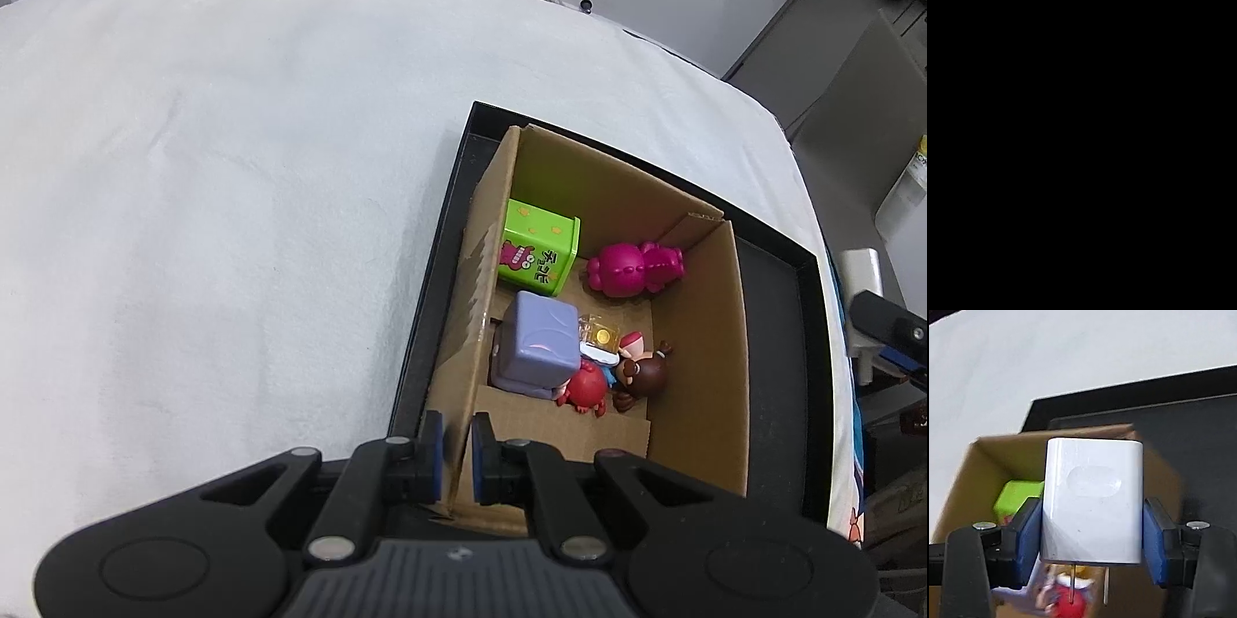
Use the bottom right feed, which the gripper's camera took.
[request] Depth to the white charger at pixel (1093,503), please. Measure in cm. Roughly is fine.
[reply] 13 cm.
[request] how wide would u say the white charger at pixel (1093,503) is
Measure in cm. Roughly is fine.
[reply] 3 cm.
